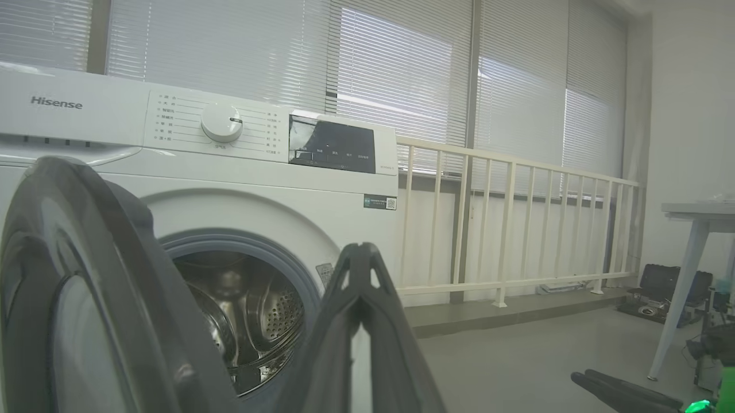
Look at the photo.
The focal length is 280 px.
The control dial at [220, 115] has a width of 5.5 centimeters.
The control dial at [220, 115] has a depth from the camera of 40.0 centimeters.
